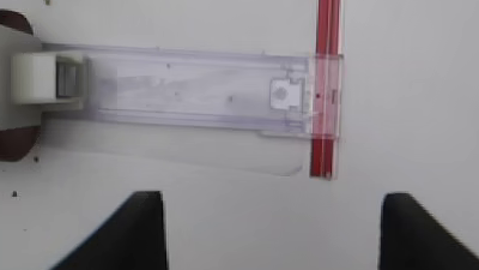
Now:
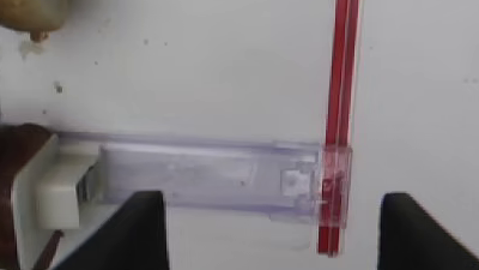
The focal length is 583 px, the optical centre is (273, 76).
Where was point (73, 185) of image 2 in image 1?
[52, 56]
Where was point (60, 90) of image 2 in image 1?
[48, 3]
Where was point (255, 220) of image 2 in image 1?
[243, 141]
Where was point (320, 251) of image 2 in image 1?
[312, 174]
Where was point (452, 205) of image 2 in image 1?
[449, 122]
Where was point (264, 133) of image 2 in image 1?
[252, 46]
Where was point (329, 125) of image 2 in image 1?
[318, 37]
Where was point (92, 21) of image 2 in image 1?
out of view
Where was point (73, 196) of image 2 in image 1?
[52, 66]
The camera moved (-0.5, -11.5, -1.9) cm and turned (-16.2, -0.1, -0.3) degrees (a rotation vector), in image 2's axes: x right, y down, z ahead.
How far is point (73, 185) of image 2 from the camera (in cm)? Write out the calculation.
In image 1: (52, 56)
Lens distortion: small
Corrected for the turn = (52, 56) rotated by (16.2, 0.1, 0.3) degrees = (42, -116)
Parallax in y = -116 - 185 = -301 px
Pixels from centre = -116 - 76 = -192 px
Depth = (focal length * move down - pixels from centre * move ahead) / parallax = (583 * (-11.5) - (-192) * (-1.9)) / (-301) = (-6704.5 - 364.8) / (-301) = -7069.3 / (-301) = 23.5 cm
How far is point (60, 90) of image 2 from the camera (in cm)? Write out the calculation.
In image 1: (48, 3)
Lens distortion: small
Corrected for the turn = (48, 3) rotated by (16.2, 0.1, 0.3) degrees = (32, -177)
Parallax in y = -177 - 90 = -267 px
Pixels from centre = -177 - 76 = -253 px
Depth = (focal length * move down - pixels from centre * move ahead) / parallax = (583 * (-11.5) - (-253) * (-1.9)) / (-267) = (-6704.5 - 480.7) / (-267) = -7185.2 / (-267) = 26.9 cm
